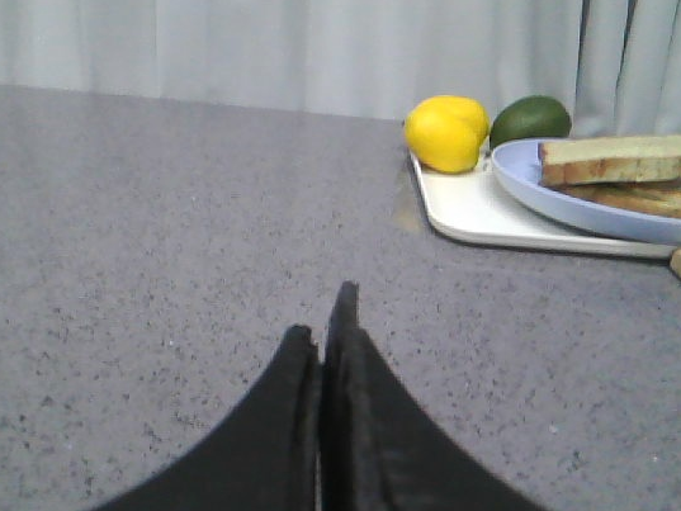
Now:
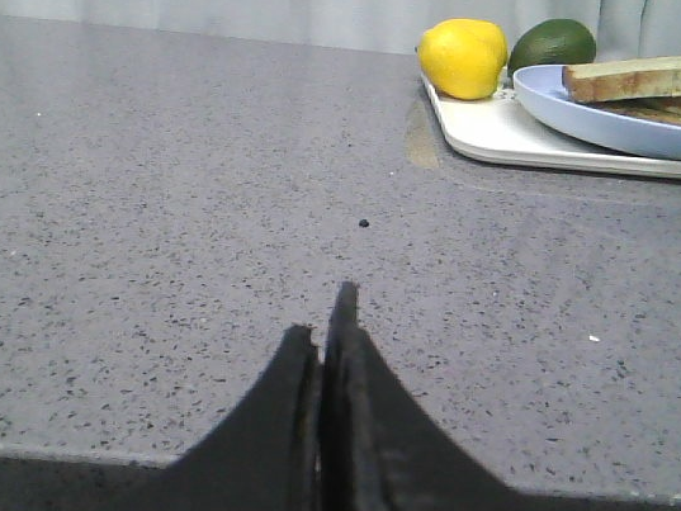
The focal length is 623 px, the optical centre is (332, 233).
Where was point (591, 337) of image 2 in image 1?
[551, 428]
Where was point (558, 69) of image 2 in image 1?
[535, 144]
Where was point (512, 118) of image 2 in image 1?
[492, 192]
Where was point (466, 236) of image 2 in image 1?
[443, 323]
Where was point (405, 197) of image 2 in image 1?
[389, 281]
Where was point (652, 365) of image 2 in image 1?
[604, 456]
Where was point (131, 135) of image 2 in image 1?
[138, 219]
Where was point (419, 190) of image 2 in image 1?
[402, 274]
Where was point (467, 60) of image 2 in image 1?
[449, 138]
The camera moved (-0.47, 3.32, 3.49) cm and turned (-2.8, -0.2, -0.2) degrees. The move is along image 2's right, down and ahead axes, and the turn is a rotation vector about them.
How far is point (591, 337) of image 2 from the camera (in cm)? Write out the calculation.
In image 1: (551, 428)
Lens distortion: small
Without the rotation = (551, 428) rotated by (2.8, 0.2, 0.2) degrees = (550, 396)
Parallax in y = 396 - 337 = 59 px
Pixels from centre = 396 - 233 = 163 px
Depth = (focal length * move down - pixels from centre * move ahead) / parallax = (623 * 3.32 - 163 * 3.49) / 59 = (2068.36 - 568.87) / 59 = 1499.49 / 59 = 25.4 cm
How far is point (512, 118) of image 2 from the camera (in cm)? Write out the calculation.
In image 1: (492, 192)
Lens distortion: small
Without the rotation = (492, 192) rotated by (2.8, 0.2, 0.2) degrees = (495, 162)
Parallax in y = 162 - 118 = 44 px
Pixels from centre = 162 - 233 = -71 px
Depth = (focal length * move down - pixels from centre * move ahead) / parallax = (623 * 3.32 - (-71) * 3.49) / 44 = (2068.36 - (-247.79)) / 44 = 2316.15 / 44 = 52.6 cm
